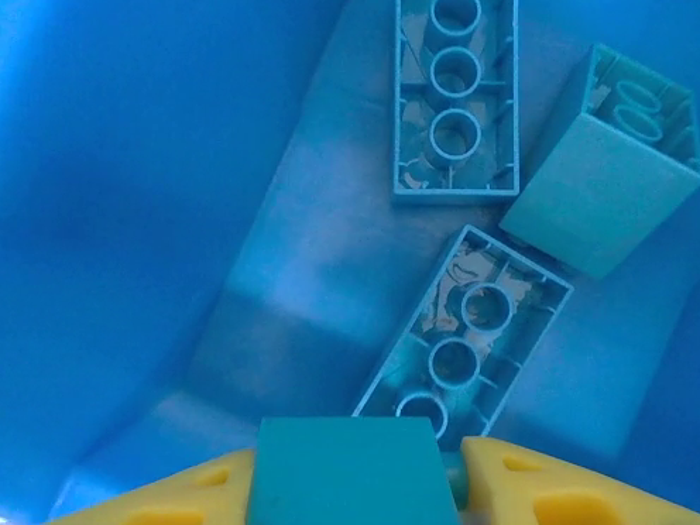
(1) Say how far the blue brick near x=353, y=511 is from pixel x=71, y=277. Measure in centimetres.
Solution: 5.3 centimetres.
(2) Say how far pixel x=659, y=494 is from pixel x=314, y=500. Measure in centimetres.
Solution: 10.5 centimetres.
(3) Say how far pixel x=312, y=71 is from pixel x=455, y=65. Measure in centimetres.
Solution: 4.1 centimetres.
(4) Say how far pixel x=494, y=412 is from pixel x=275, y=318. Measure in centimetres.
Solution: 6.7 centimetres.
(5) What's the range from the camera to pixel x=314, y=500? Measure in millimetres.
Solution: 72 millimetres.
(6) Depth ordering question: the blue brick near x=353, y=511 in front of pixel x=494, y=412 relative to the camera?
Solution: Yep.
